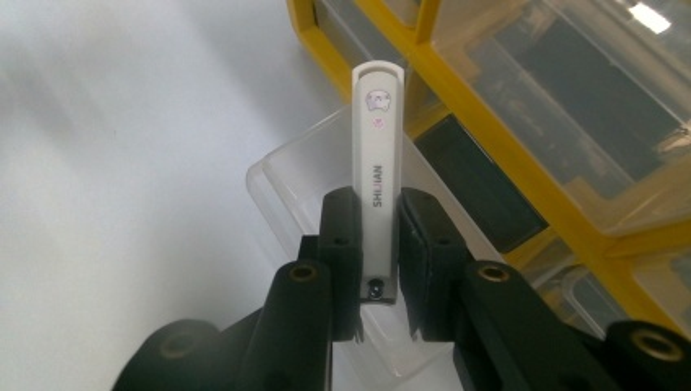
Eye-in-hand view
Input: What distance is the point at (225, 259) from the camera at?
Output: 26.2 centimeters.
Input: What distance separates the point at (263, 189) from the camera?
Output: 17.2 centimeters.
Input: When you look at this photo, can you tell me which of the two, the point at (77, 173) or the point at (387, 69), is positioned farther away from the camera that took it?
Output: The point at (77, 173).
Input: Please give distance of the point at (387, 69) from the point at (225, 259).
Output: 21.8 centimeters.
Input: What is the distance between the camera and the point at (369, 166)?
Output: 8.5 centimeters.
